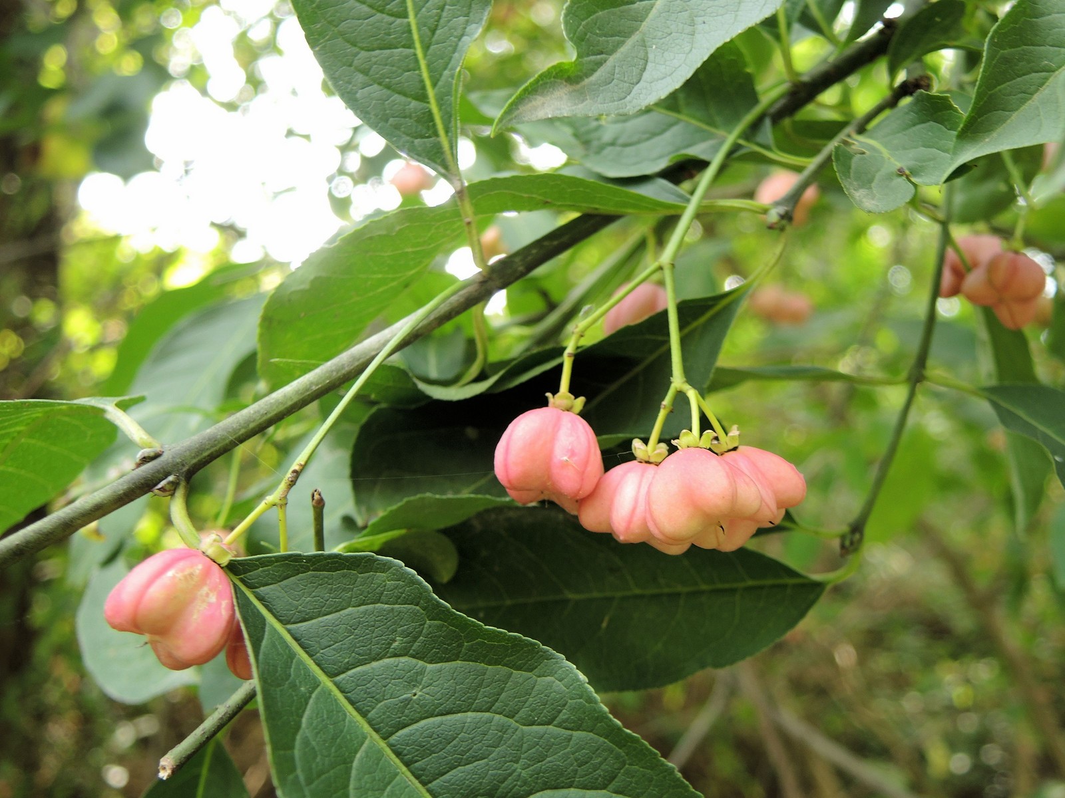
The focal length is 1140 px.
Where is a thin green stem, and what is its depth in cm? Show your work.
Position in the image: (906, 403)
Edge pixels: (855, 550), (948, 186)
Apparent size = √((948 - 855)² + (550 - 186)²) = 376 px
Real size ≈ 5.9 cm
Distance = focal length × real size / apparent size = 1140 × 5.9 / 376 = 17.9 cm
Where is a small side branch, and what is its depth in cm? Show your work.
Position in the image: (206, 730)
Edge pixels: (159, 776), (255, 684)
Apparent size = √((255 - 159)² + (776 - 684)²) = 133 px
Real size ≈ 1.5 cm
Distance = focal length × real size / apparent size = 1140 × 1.5 / 133 = 12.9 cm
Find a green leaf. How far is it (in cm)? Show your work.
Position in the image: (409, 255)
Edge pixels: (259, 331), (665, 181)
Apparent size = √((665 - 259)² + (331 - 181)²) = 433 px
Real size ≈ 5.7 cm
Distance = focal length × real size / apparent size = 1140 × 5.7 / 433 = 15.0 cm
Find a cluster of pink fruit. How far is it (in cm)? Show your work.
Position in the image: (647, 484)
Edge pixels: (495, 457), (800, 501)
Apparent size = √((800 - 495)² + (501 - 457)²) = 308 px
Real size ≈ 3.5 cm
Distance = focal length × real size / apparent size = 1140 × 3.5 / 308 = 13.0 cm
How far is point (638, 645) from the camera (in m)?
0.16
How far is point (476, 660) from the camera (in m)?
0.13
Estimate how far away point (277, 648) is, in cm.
12.6
